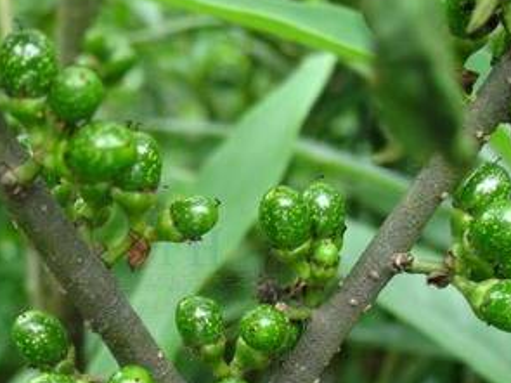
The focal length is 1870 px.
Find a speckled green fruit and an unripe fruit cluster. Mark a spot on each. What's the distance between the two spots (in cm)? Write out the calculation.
Speckled green fruit: at (26, 63), depth ≈ 24.1 cm
Unripe fruit cluster: at (94, 146), depth ≈ 23.9 cm
Difference across the image ≈ 1.4 cm
Depth difference = 24.1 - 23.9 = 0.2 cm
Distance = sqrt(difference across the image^2 + depth difference^2) = sqrt(1.4^2 + 0.2^2) = 1.4 cm
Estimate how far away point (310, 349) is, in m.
0.264
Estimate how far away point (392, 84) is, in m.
0.199
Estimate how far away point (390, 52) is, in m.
0.197
